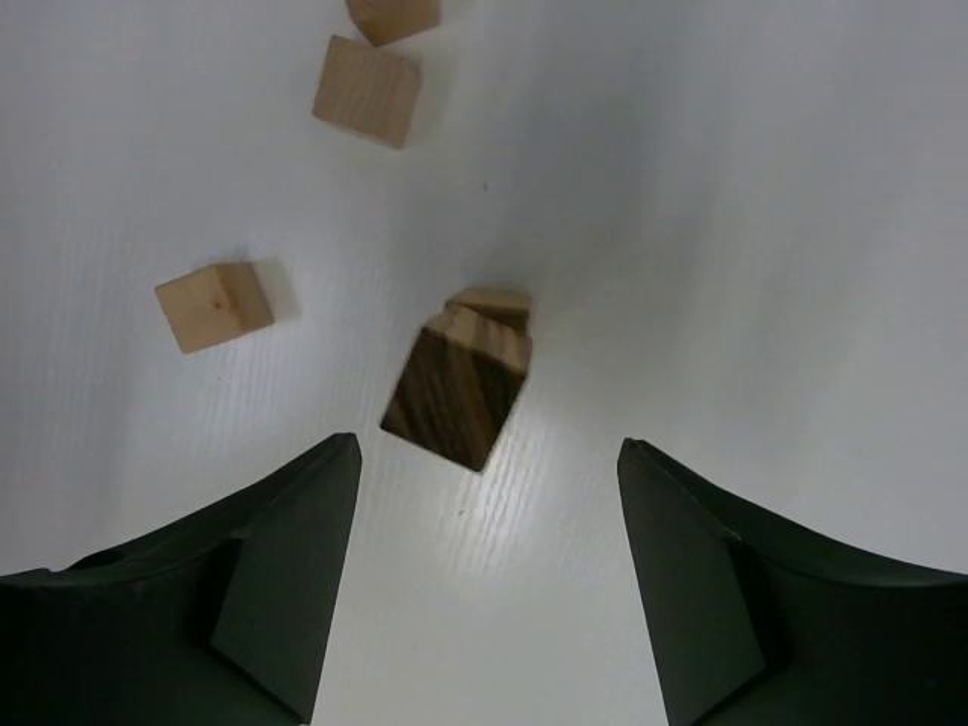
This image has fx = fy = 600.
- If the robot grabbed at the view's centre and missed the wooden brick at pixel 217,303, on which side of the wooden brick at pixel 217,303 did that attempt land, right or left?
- Right
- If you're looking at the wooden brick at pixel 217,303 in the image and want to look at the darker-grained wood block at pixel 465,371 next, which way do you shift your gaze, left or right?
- Right
